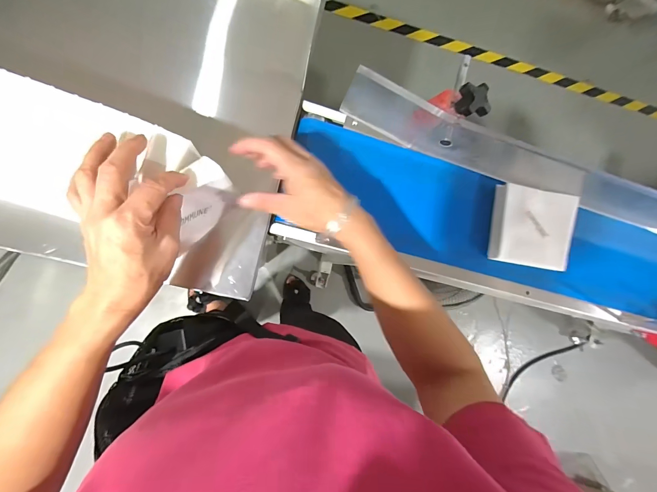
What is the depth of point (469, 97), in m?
0.396
